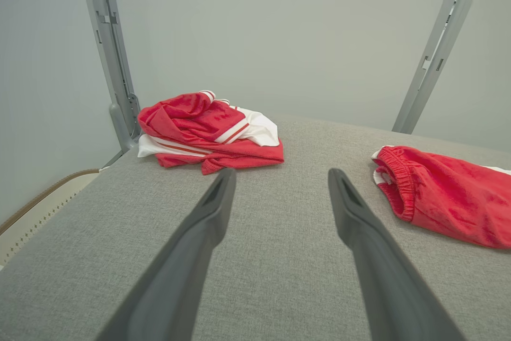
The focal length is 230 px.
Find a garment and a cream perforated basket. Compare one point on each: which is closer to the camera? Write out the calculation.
Garment: at (208, 131), depth ≈ 34.0 cm
Cream perforated basket: at (63, 194), depth ≈ 57.1 cm
Comparison: 34.0 < 57.1
Closer: garment
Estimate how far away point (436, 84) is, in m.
0.721
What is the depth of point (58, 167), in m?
0.571
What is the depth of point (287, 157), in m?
0.366
